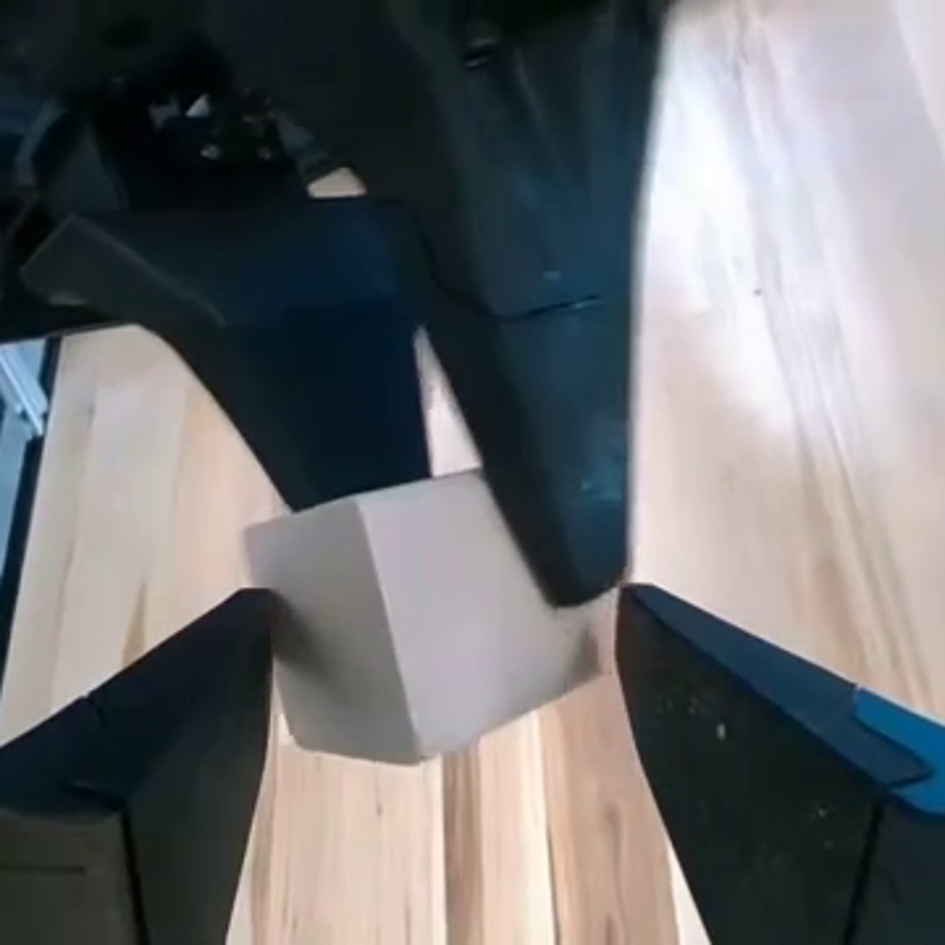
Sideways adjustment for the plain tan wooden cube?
0.004 meters left
